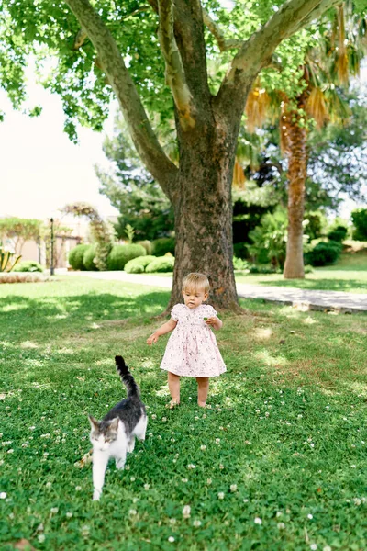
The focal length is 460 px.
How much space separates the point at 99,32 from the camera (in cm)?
741

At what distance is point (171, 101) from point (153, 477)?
29.3 feet

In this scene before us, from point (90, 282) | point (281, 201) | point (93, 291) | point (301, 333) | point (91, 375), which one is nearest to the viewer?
point (91, 375)

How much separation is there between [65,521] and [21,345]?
15.3ft

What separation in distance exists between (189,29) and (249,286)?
28.4ft

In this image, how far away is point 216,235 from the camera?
7582mm

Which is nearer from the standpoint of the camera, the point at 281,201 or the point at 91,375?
the point at 91,375

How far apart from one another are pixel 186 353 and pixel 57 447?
137cm

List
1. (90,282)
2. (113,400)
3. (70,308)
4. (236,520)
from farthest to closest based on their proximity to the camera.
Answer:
1. (90,282)
2. (70,308)
3. (113,400)
4. (236,520)

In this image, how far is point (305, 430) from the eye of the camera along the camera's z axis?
3.75m

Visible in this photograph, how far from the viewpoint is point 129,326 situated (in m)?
7.99

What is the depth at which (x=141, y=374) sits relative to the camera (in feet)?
17.3

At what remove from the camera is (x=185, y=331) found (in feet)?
13.7

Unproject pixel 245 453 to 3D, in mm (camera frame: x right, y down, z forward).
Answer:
(446, 1280, 3299)

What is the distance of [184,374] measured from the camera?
13.5 feet

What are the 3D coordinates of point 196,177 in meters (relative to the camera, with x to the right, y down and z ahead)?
(0.22, -1.63, 7.62)

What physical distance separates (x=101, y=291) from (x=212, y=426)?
10.6m

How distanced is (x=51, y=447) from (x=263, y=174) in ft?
106

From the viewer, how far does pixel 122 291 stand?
1391 centimetres

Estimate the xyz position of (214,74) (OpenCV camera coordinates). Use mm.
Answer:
(780, -5088, 11617)

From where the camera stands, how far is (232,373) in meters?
5.33

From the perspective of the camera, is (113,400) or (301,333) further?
(301,333)
